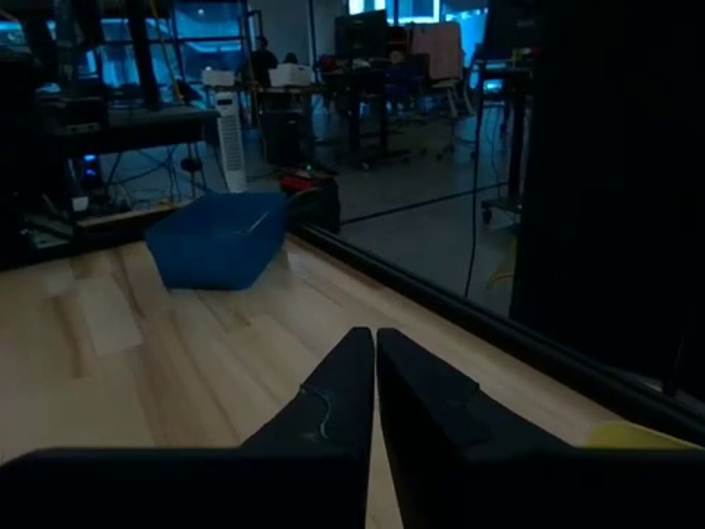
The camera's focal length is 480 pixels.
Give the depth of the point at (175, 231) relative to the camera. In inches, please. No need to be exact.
23 inches
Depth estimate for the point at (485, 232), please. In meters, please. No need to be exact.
3.00 meters
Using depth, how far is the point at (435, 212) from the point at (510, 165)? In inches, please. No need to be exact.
24 inches
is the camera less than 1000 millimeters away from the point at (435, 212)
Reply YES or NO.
NO
